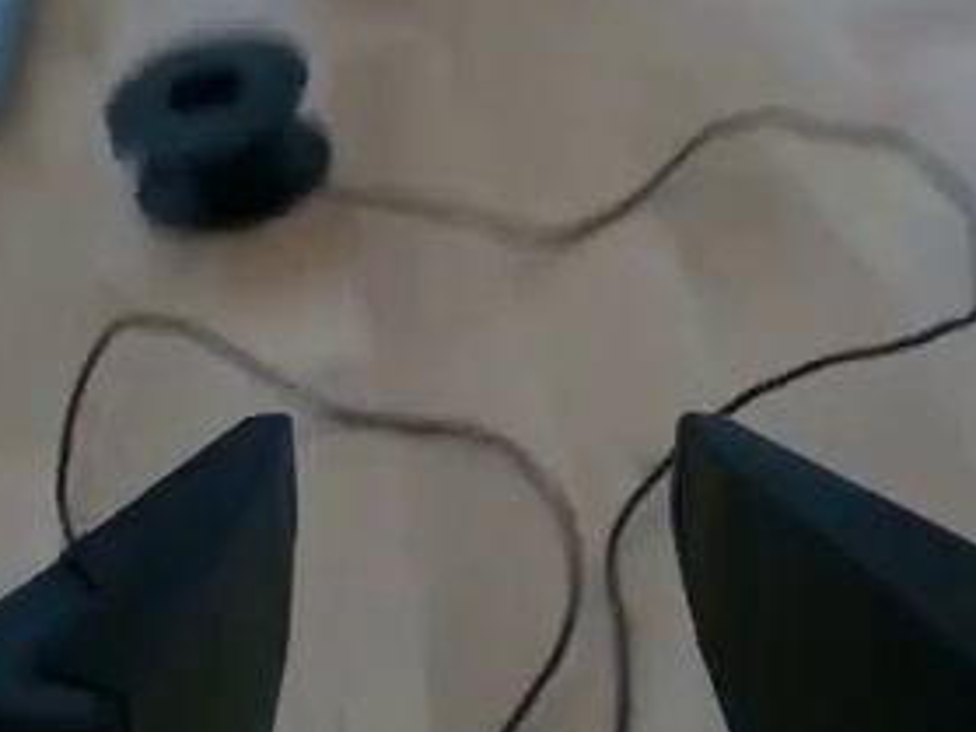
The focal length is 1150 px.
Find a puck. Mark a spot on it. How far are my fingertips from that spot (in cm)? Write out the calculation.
Where the fingertips would meet: at (485, 462), depth ≈ 10.9 cm
Puck: at (211, 131), depth ≈ 34.9 cm
Forward = object depth − fingertip depth = 34.9 − 10.9 = 24.0 cm
Right of the fingertips ≈ -6.0 cm
Down from the fingertips ≈ -6.0 cm
Distance = √(forward² + right² + down²) = √(24.0² + (-6.0)² + (-6.0)²) = 25.5 cm
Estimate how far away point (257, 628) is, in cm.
8.8
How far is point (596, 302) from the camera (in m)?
0.318
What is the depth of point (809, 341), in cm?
29.4
